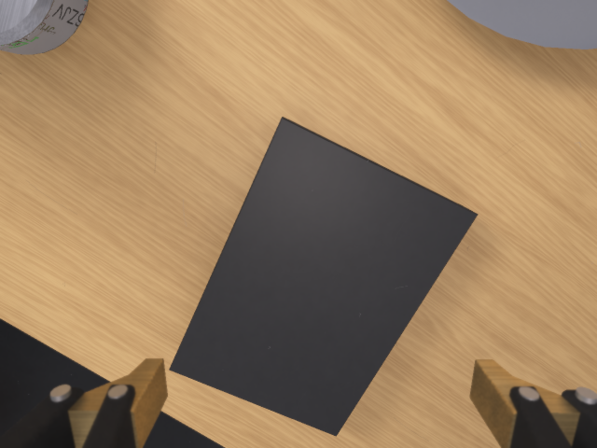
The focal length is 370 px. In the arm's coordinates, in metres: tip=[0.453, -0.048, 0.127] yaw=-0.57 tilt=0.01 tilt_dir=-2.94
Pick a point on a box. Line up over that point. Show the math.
Box: pixel (317, 279)
Spot straight below the gripper: (311, 252)
Offset right in the picture ≈ 0.003 m
Offset up in the picture ≈ -0.018 m
Picture right, in the arm's axes = (cos(yaw), sin(yaw)) = (cos(-0.57), sin(-0.57)) = (0.842, -0.540)
Picture up, in the arm's axes = (-sin(yaw), cos(yaw)) = (0.540, 0.842)
Move = offset right · picture right + offset up · picture up = 0.003 · (0.842, -0.540) + (-0.018) · (0.540, 0.842) = (-0.007, -0.017) m
Goal = tip + move = (0.453, -0.048) + (-0.007, -0.017) = (0.446, -0.065) m
Length of the move = √((-0.007)² + (-0.017)²) = 0.018 m
Lined up already (within 0.02 m)? 0.018 < 0.02, so yes
